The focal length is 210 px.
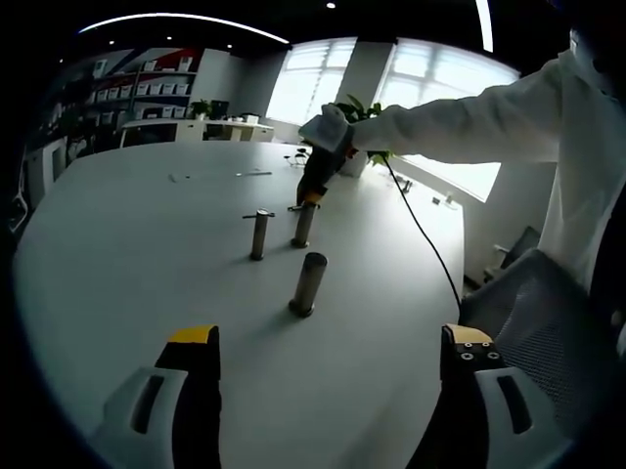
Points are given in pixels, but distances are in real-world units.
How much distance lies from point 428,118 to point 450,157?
0.239 ft

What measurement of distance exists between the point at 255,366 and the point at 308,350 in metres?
0.05

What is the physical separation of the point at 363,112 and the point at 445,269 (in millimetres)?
740

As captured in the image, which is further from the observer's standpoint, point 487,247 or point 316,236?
point 487,247

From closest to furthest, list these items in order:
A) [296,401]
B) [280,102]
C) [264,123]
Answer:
[296,401]
[280,102]
[264,123]

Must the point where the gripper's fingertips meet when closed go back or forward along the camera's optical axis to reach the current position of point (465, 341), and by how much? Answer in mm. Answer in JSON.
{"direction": "back", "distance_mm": 37}

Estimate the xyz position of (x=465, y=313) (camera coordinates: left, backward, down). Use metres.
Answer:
(-0.225, -0.266, 0.121)

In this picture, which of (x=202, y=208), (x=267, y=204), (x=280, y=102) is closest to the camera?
(x=202, y=208)

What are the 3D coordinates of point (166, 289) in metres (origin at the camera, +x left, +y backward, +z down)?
(0.160, -0.158, 0.051)

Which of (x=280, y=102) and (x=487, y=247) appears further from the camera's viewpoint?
(x=280, y=102)

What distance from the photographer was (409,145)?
30.0 cm

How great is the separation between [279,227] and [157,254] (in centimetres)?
19.3

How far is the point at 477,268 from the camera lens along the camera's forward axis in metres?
1.98

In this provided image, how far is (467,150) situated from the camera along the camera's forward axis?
0.25 meters

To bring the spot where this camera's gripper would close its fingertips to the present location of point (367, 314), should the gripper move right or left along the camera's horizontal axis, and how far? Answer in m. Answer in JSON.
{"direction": "right", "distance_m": 0.043}

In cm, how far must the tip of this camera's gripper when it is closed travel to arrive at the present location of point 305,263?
7.0

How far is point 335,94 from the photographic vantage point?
2.63 m

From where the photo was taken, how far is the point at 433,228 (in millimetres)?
614

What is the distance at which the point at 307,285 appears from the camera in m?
0.18

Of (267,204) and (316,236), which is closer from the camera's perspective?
(316,236)

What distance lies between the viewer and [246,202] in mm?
371

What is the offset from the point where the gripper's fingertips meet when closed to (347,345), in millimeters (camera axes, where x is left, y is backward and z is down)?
(-17, -63, 43)

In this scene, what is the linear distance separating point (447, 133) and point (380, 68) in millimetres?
2930

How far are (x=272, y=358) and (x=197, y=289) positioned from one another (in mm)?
102

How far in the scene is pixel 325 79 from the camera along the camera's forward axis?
278.8cm

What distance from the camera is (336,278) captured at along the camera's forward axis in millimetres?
263

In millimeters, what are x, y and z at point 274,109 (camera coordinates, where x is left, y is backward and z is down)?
(1097, -3656, -2722)
